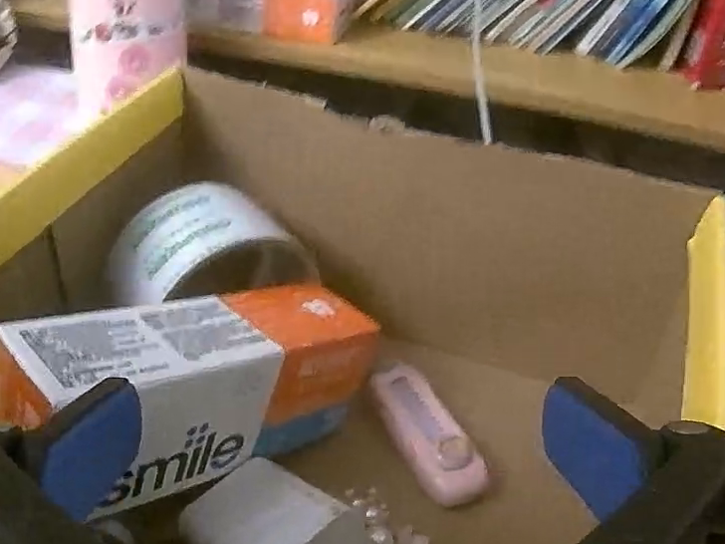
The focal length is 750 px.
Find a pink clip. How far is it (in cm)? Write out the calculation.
Pixel: (430, 435)
Edges: (399, 453), (453, 417)
Span in pixels = √((453 − 399)² + (453 − 417)²) = 65 px
Actual span ≈ 2.6 cm
Distance = focal length × actual span / span in pixels = 750 × 2.6 / 65 = 30.0 cm
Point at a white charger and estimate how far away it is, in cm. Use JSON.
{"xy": [279, 520], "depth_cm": 22.8}
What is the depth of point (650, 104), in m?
0.518
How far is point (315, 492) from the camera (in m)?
0.238
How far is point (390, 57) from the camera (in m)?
0.547
